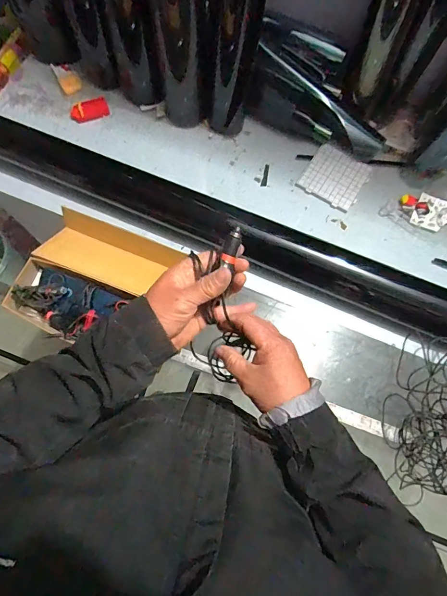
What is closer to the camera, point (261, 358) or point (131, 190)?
point (261, 358)

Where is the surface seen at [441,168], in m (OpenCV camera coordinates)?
(0.553, -0.328, 0.919)

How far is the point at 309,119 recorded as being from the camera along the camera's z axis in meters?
0.94

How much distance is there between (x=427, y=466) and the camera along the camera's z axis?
0.72 metres

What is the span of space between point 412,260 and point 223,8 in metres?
0.68

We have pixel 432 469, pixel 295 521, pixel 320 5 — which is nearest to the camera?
pixel 295 521

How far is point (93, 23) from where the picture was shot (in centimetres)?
87.7

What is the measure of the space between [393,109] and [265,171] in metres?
0.35

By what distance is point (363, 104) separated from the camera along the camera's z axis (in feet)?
2.92

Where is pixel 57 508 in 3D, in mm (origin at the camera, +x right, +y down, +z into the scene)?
(-108, 137, 236)

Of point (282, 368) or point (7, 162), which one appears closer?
point (282, 368)

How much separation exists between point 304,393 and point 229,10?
735 mm

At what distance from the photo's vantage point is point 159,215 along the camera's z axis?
103.4cm

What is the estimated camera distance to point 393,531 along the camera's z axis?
13.68 inches

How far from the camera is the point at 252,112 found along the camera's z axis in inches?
37.85

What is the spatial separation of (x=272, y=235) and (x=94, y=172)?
0.52 meters

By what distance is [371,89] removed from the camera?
85.6 cm

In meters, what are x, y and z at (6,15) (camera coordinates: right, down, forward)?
(-0.638, -0.833, 1.069)

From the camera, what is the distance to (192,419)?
407mm

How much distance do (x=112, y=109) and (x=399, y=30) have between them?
69.7 centimetres

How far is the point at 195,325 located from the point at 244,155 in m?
0.66

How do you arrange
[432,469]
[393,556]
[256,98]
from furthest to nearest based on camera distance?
[256,98], [432,469], [393,556]

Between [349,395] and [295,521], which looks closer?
[295,521]
